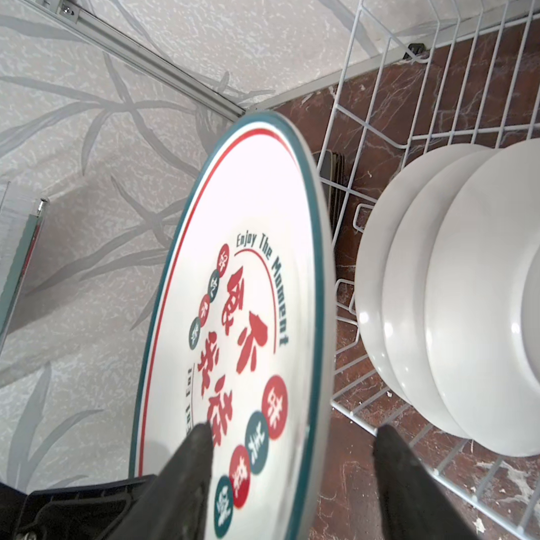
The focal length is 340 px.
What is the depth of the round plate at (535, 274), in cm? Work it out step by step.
Real span ≈ 18.9 cm
Edge pixels: (533, 139), (533, 454)
Span in pixels = 454 - 139 = 315 px
Distance = focal length × real span / span in pixels = 340 × 18.9 / 315 = 20.4 cm
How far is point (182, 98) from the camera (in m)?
0.756
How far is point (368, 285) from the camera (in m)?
0.226
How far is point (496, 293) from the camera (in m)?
0.182
